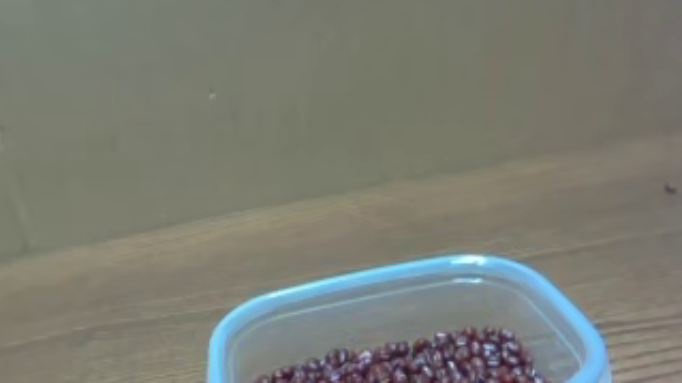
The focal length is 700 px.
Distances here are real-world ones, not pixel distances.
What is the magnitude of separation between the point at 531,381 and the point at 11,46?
1.499ft

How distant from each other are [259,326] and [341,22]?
32.2 centimetres

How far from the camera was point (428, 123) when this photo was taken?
0.634 metres

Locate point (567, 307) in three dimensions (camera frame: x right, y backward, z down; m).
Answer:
(0.092, -0.310, 0.049)

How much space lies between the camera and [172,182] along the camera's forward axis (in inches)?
23.82

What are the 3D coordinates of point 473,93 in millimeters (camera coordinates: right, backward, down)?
(109, -632, -83)

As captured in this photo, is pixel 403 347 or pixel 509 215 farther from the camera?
pixel 509 215

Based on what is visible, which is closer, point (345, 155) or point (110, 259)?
point (110, 259)

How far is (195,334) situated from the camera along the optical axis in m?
0.452

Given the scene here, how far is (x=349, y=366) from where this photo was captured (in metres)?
0.337

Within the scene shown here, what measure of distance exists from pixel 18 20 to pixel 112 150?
13.1 centimetres

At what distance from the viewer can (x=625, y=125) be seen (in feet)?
2.205

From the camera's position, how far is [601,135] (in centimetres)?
67.2

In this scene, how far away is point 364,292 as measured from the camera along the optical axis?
1.165 feet

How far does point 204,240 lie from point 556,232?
0.271 metres

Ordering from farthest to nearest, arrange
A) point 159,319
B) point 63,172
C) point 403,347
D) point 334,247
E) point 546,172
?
point 546,172
point 63,172
point 334,247
point 159,319
point 403,347

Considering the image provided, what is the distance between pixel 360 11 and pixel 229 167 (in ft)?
0.553

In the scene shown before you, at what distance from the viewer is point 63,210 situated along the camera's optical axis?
1.947ft

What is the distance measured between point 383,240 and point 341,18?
18.5 centimetres

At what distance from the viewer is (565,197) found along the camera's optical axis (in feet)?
1.882

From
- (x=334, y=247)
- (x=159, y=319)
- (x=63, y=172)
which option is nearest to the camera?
(x=159, y=319)

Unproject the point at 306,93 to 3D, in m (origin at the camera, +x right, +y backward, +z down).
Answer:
(-0.031, -0.601, -0.083)
